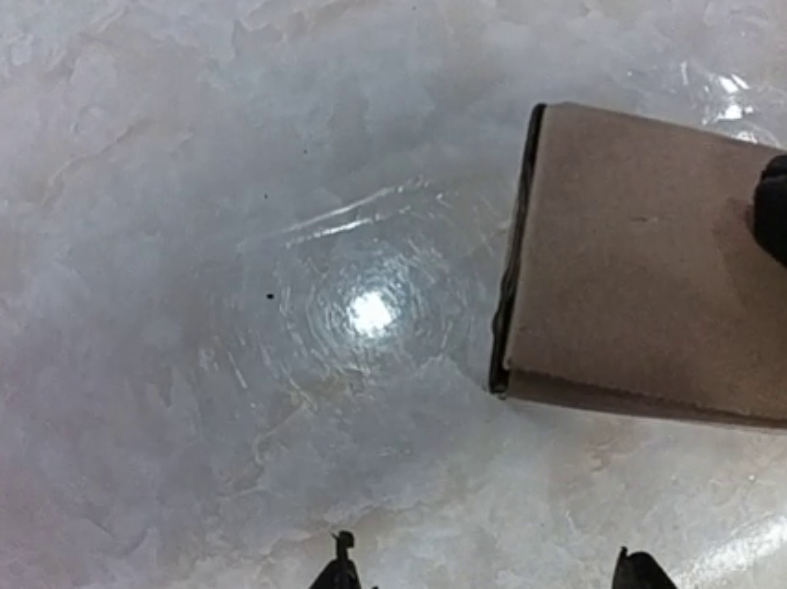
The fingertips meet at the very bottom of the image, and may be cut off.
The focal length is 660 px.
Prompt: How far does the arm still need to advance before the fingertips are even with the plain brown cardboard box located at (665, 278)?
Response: 4 cm

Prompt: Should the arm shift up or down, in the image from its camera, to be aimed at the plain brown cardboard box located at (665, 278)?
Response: up

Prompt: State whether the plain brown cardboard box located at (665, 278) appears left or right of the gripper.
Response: right

